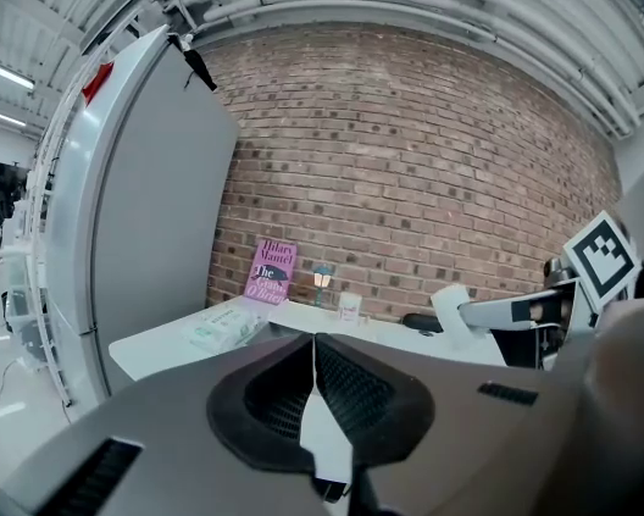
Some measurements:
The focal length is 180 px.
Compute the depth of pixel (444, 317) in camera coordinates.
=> ~7.6 in
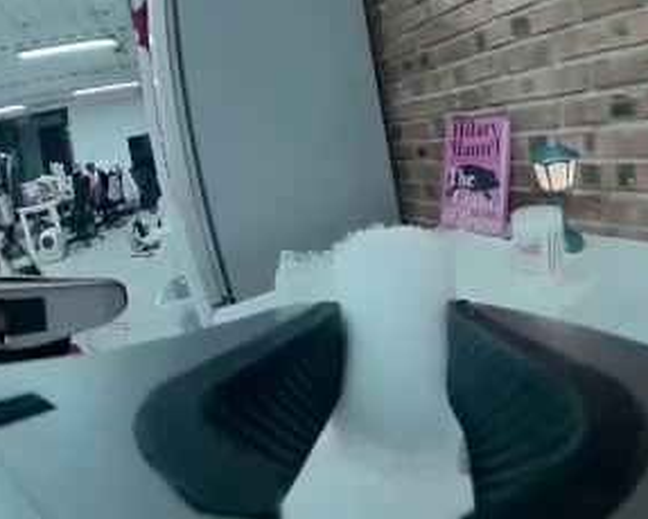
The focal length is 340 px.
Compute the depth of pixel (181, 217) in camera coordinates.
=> ~28.3 in
